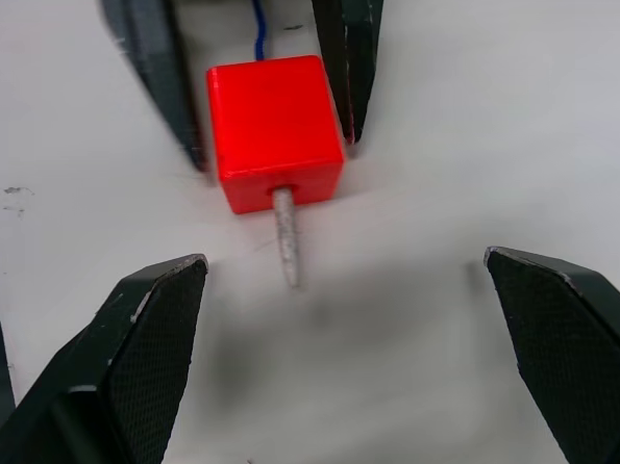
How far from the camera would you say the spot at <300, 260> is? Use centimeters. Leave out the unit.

10.9

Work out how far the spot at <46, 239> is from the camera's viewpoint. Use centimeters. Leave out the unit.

10.9

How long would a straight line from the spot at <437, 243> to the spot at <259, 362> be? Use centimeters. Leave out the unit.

5.7

